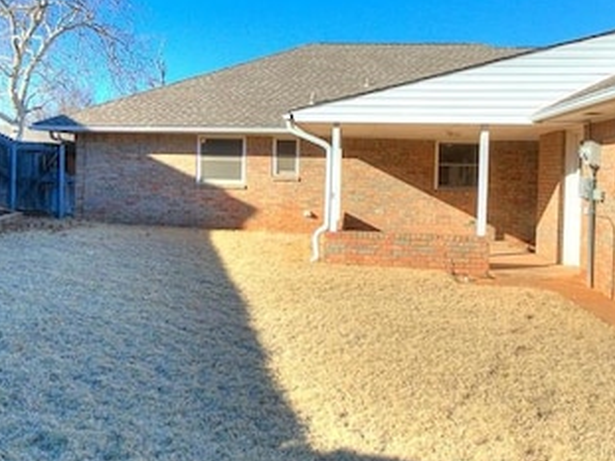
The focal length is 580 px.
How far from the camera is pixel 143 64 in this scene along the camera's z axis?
84.1 feet

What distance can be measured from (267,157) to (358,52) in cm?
516

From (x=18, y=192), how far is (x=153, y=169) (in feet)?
12.9

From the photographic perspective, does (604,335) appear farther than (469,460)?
Yes

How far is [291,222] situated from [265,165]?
1522 millimetres

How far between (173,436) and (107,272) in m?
5.04

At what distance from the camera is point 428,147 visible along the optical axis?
1315 centimetres

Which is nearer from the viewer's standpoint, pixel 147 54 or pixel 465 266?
pixel 465 266

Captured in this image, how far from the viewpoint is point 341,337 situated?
553cm

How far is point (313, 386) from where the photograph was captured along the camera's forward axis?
432 centimetres

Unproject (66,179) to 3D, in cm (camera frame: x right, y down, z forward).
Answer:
(-609, -134, 1508)

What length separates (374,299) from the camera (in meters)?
7.07

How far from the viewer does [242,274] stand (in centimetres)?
863

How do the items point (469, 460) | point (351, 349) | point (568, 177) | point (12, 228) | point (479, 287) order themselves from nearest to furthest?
point (469, 460)
point (351, 349)
point (479, 287)
point (568, 177)
point (12, 228)

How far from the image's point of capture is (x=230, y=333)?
567 centimetres

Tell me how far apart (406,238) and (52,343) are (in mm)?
5586

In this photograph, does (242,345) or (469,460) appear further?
(242,345)

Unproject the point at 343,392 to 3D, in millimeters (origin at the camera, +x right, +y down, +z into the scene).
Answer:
(267, 1151, 4202)

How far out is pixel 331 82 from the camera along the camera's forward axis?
15.3m

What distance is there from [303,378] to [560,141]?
8.11 metres

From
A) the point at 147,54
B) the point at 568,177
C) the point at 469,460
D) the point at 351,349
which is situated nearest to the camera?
the point at 469,460

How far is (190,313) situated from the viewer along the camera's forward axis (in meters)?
6.34

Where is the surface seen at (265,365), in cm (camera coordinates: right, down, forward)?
(-32, 108, 480)
